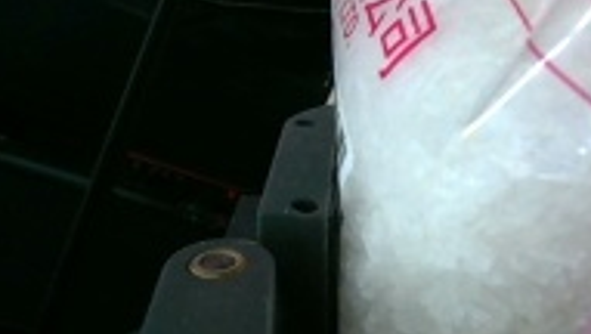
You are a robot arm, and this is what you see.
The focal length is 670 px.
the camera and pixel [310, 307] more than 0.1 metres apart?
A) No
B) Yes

A)

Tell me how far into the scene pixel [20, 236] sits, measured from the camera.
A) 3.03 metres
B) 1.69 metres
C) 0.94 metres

B)

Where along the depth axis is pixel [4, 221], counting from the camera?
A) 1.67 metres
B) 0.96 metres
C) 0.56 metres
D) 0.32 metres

A)

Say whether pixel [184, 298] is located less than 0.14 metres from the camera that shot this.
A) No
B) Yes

B)

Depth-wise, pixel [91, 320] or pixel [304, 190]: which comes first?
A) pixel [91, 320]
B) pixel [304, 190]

B)

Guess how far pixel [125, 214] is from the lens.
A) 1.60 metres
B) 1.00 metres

A)

